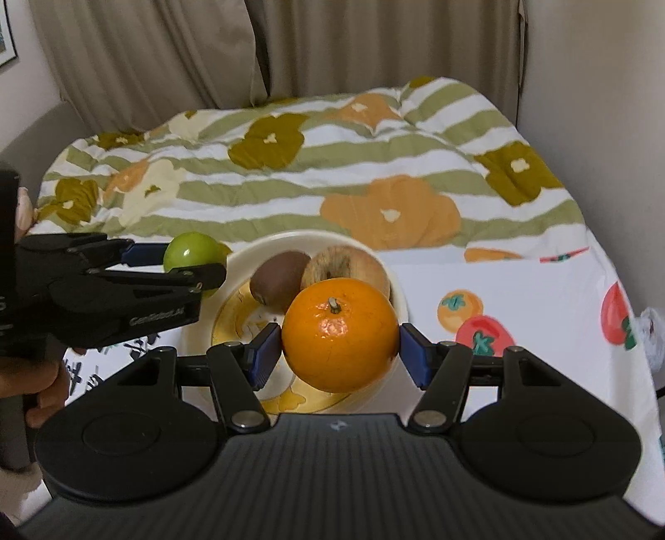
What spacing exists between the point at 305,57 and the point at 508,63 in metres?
0.804

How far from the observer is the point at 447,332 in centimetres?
26.0

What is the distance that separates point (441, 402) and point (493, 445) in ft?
0.064

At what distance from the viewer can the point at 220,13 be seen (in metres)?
0.746

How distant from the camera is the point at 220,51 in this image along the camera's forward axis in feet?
2.872

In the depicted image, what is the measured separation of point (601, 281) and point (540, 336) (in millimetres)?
104

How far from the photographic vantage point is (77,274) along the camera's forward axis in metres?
0.124

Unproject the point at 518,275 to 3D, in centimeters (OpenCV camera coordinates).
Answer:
(19.2, 2.0, 28.9)

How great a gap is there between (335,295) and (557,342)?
240 mm

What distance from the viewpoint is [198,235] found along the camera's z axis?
0.719ft

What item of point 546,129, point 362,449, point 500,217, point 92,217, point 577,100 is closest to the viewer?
point 362,449

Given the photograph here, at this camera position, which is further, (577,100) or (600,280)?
(577,100)

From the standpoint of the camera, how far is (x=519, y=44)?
2.696ft

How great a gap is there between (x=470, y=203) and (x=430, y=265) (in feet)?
1.169

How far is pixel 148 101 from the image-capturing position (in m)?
1.138

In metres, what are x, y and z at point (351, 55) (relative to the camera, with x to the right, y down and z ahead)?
(0.055, -0.781, 1.017)

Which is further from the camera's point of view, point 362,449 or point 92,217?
point 92,217

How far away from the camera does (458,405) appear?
6.1cm

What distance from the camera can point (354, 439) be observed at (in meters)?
0.052

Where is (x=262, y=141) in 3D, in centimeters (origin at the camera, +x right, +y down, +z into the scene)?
(-22.1, -34.6, 86.3)

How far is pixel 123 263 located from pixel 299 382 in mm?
169

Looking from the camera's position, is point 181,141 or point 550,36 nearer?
point 550,36

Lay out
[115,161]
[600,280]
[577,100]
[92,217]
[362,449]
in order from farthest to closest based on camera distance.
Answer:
[115,161] > [92,217] > [577,100] > [600,280] > [362,449]
